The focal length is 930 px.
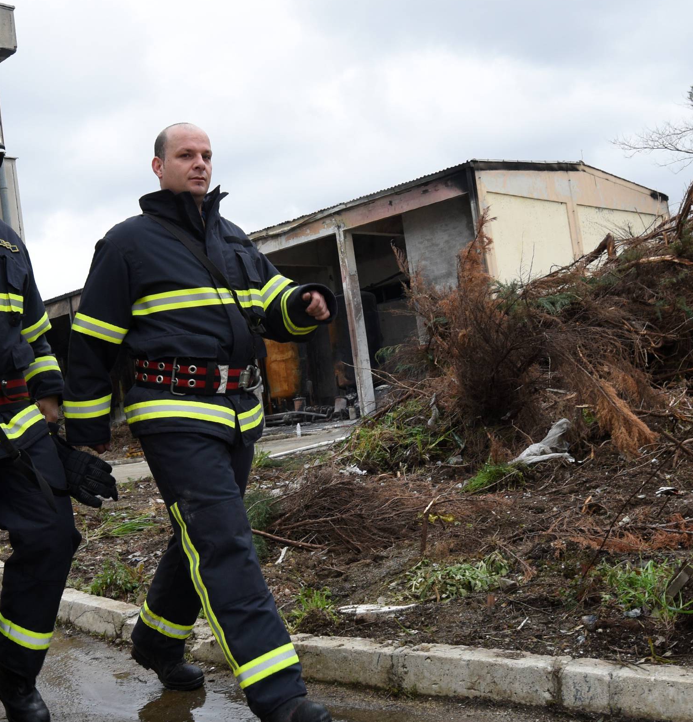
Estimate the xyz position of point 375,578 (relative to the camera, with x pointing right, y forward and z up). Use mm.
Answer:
(142, 4572, -1070)

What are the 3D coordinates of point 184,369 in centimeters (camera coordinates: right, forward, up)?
(-57, 327, -3)

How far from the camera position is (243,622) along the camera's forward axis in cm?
298

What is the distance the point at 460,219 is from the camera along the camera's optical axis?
48.3 feet

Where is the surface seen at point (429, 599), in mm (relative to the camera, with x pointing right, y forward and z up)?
(366, 4087, -1053)

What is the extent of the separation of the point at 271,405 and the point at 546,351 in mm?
13583

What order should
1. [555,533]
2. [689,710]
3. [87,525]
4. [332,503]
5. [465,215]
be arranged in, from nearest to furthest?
[689,710] → [555,533] → [332,503] → [87,525] → [465,215]

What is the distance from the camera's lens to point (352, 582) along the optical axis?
4580 millimetres

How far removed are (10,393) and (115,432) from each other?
15.9 metres

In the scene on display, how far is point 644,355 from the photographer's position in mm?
7171

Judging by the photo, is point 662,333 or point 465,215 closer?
point 662,333

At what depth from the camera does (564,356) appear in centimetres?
663

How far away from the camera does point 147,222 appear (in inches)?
137

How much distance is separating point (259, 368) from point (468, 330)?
11.8 feet

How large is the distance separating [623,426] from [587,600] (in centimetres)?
254

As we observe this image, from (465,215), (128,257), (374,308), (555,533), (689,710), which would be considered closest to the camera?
(689,710)

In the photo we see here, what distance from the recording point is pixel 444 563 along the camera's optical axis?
4434 mm

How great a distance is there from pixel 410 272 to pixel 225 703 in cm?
600

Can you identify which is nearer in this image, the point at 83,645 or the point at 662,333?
the point at 83,645

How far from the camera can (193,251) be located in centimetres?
343

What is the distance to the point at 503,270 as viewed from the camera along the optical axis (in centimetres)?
1462

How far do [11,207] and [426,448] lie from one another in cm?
1526

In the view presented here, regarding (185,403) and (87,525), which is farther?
(87,525)
